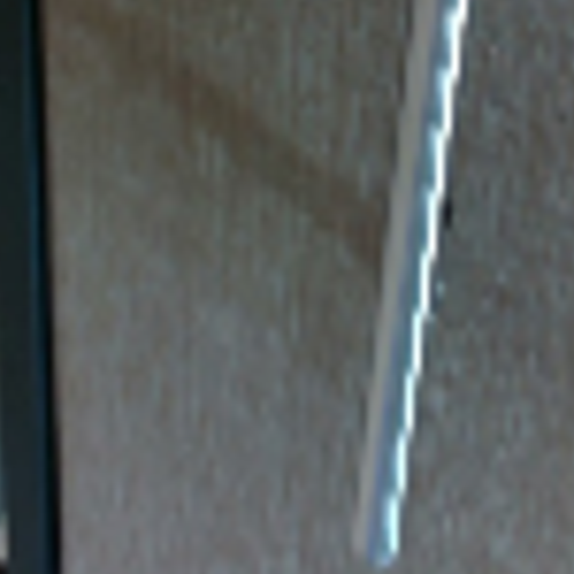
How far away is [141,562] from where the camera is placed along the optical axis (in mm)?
260

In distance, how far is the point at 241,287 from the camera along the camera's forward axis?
0.223m

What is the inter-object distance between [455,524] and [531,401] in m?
0.032

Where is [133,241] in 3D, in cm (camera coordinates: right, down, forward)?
(-3.7, -0.8, 22.7)

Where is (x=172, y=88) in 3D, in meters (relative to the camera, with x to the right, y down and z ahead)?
(-0.026, -0.034, 0.210)

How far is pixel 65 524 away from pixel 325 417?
83 millimetres

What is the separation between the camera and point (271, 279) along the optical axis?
0.722 ft

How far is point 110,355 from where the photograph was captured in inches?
9.46

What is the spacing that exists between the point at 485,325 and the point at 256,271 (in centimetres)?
5.3

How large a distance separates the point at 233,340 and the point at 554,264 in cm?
7.6

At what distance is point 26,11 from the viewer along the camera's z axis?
211 mm

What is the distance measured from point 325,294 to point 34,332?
0.251ft

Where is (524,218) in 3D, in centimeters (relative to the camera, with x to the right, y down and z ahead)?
(4.9, -1.1, 19.7)

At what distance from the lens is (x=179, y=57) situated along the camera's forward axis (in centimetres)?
20.7

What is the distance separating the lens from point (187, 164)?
8.50 inches

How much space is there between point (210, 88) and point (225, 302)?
0.040m

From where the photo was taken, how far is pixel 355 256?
0.212 meters

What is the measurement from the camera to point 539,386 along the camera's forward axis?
20.9 cm
